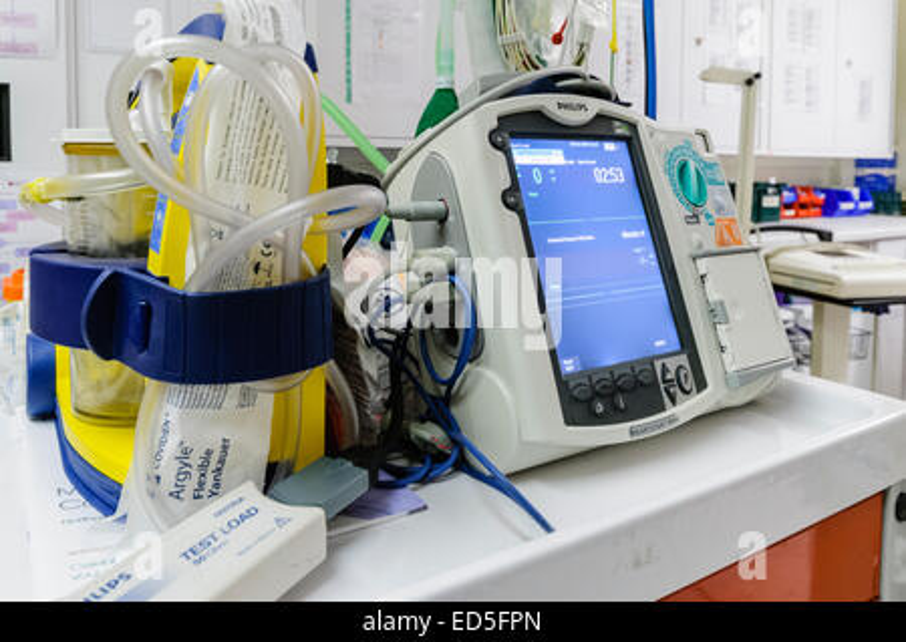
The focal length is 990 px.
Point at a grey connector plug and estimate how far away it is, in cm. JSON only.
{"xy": [323, 486], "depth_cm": 68.4}
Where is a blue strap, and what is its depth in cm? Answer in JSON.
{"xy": [180, 321], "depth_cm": 62.3}
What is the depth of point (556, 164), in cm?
84.1
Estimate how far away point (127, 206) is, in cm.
76.5
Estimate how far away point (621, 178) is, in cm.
88.4
